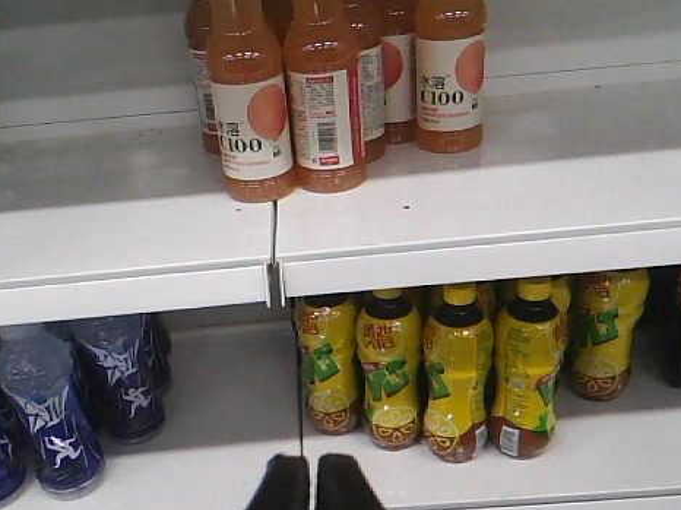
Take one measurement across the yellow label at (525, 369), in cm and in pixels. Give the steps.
True size ≈ 5.4 cm
Edges: (497, 367), (555, 373)
Size in pixels = √((555 - 497)² + (373 - 367)²) = 58 px
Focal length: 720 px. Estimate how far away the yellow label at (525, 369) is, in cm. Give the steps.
Distance from the camera = focal length × true size / size in pixels = 720 × 5.4 / 58 = 67.0 cm
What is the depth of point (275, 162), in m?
0.629
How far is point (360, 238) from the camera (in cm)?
56.8
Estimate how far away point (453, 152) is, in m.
0.699
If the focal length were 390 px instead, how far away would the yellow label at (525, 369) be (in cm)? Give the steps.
Distance from the camera = focal length × true size / size in pixels = 390 × 5.4 / 58 = 36.3 cm
